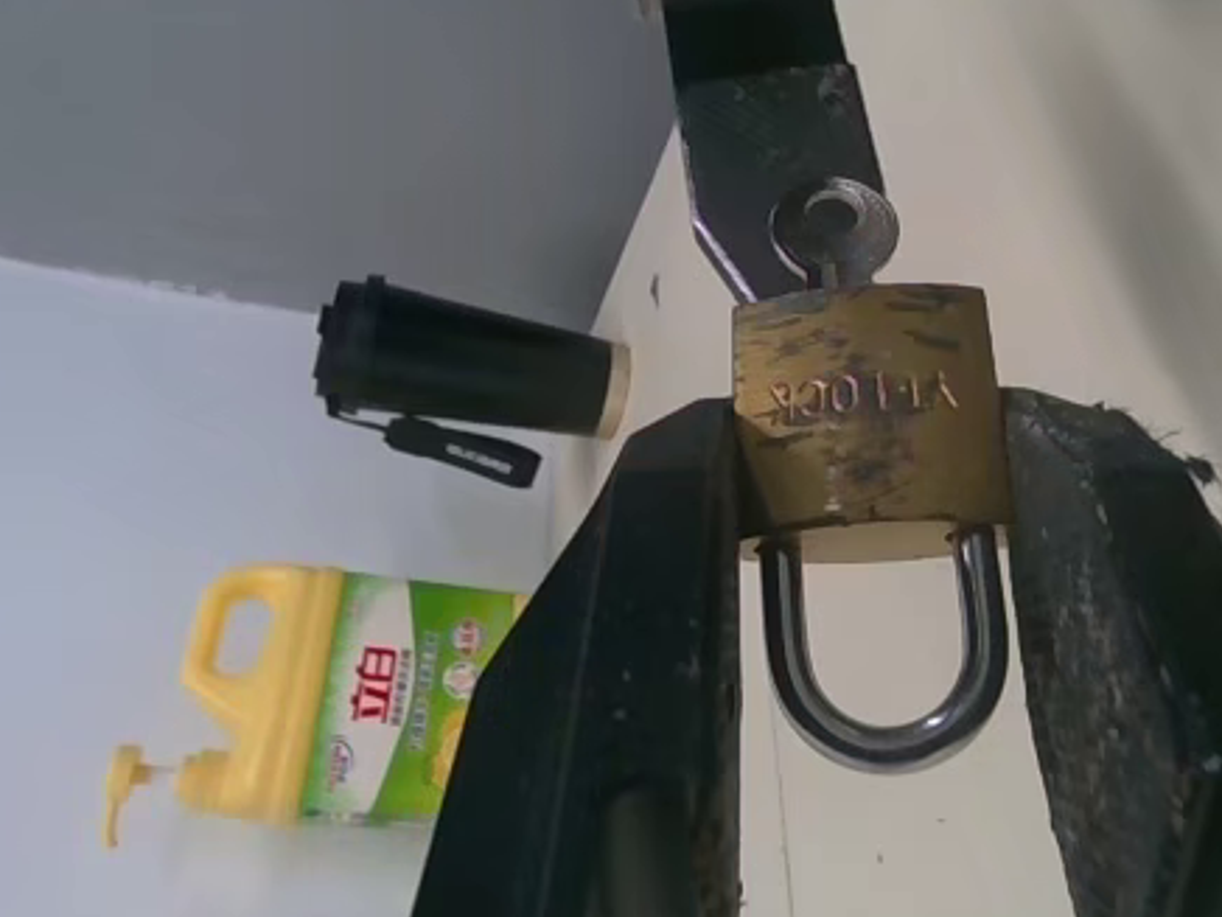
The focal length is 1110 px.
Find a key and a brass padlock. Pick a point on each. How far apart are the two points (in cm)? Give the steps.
Key: pixel (836, 239), depth ≈ 12.0 cm
Brass padlock: pixel (864, 416), depth ≈ 9.4 cm
Gap across the image ≈ 1.7 cm
Depth gap = 12.0 - 9.4 = 2.6 cm
Total distance = √(gap across the image² + depth gap²) = √(1.7² + 2.6²) = 3.1 cm
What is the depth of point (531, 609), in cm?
7.1
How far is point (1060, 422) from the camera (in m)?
0.087
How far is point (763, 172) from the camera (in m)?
0.127
